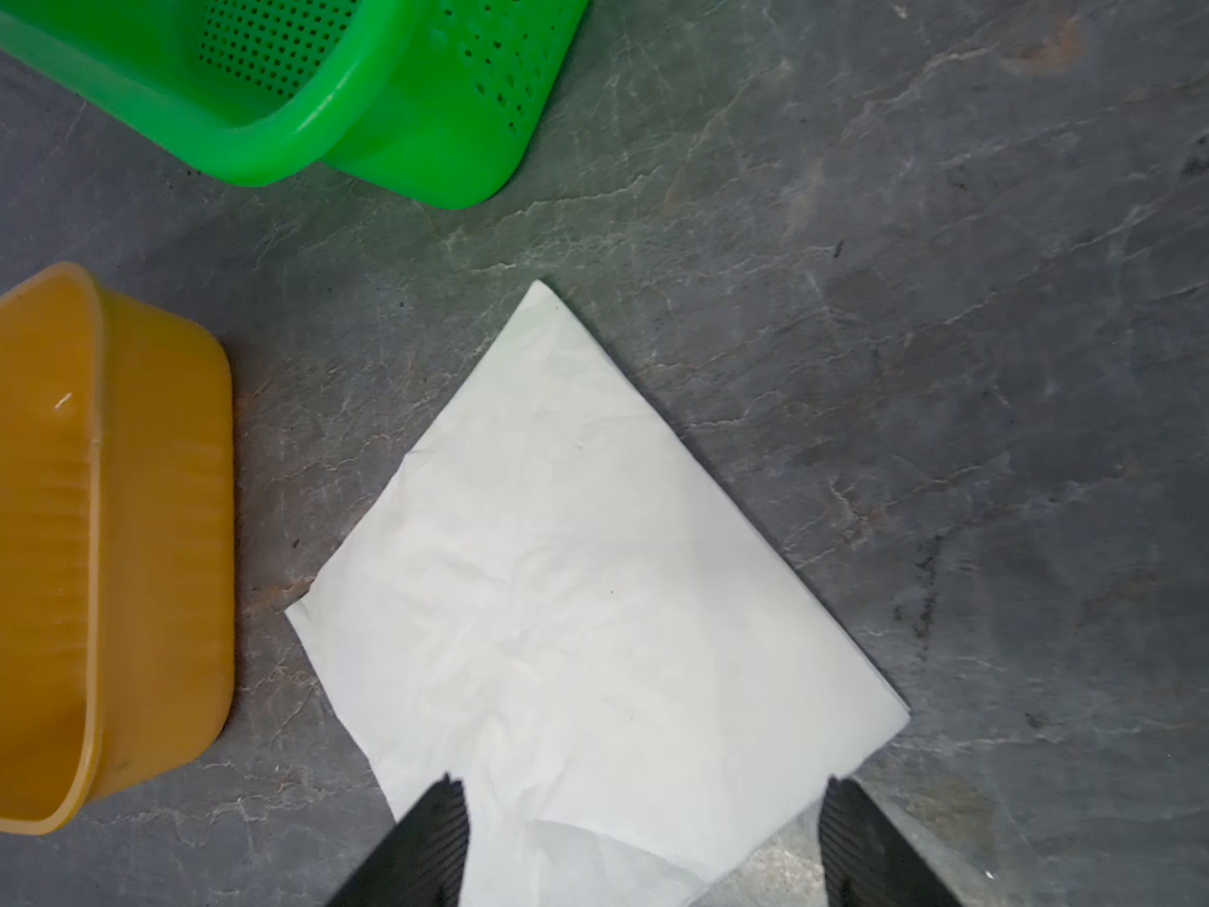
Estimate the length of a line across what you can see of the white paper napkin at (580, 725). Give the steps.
True size: about 19.9 cm
Opposite edges: (382, 491), (713, 882)
Size in the image = sqrt((713 - 382)^2 + (882 - 491)^2) = 512 px
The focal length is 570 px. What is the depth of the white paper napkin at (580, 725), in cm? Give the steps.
Distance = focal length * true size / size in the image = 570 * 19.9 / 512 = 22.2 cm
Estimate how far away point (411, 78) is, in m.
0.187
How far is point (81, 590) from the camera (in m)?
0.350
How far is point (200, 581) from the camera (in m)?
0.280
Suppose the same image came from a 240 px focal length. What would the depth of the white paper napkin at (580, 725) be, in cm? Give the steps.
Distance = focal length * true size / size in the image = 240 * 19.9 / 512 = 9.3 cm
